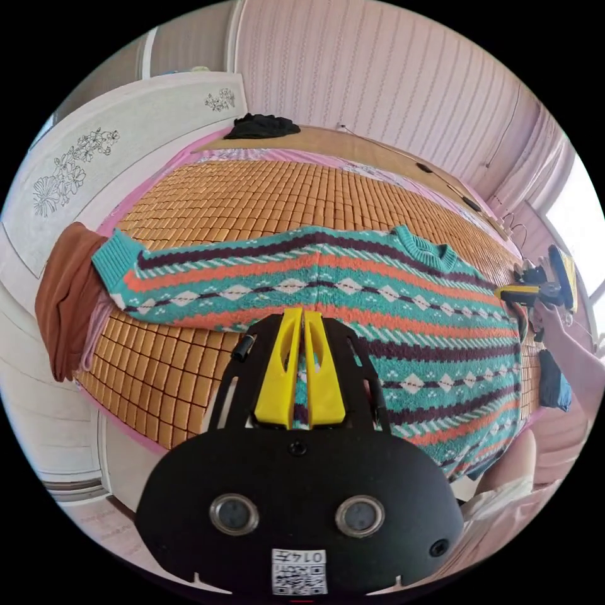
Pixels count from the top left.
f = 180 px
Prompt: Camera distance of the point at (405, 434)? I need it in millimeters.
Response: about 196 mm

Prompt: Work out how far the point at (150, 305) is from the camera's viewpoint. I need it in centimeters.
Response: about 24.8 cm

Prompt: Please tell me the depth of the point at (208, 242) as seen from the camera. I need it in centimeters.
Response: about 34.6 cm

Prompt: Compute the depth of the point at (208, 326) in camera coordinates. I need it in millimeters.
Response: about 252 mm

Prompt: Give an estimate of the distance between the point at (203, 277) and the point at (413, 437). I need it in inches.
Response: about 16.9 in

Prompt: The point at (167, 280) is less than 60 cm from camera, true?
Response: yep

